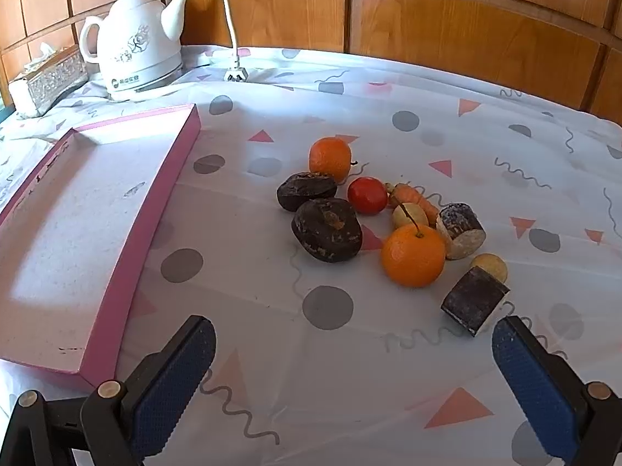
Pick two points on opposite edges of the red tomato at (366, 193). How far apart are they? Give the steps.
Actual size ≈ 3.1 cm
Endpoints: (355, 179), (381, 211)
Apparent size = √((381 − 355)² + (211 − 179)²) = 41 px
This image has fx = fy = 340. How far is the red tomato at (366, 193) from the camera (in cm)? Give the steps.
Distance from the camera = focal length × actual size ÷ apparent size = 340 × 3.1 ÷ 41 = 25.7 cm
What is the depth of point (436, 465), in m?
0.126
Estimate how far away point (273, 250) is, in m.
0.225
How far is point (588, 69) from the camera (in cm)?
38.1
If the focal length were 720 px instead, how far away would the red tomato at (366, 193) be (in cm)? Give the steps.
Distance from the camera = focal length × actual size ÷ apparent size = 720 × 3.1 ÷ 41 = 54.4 cm
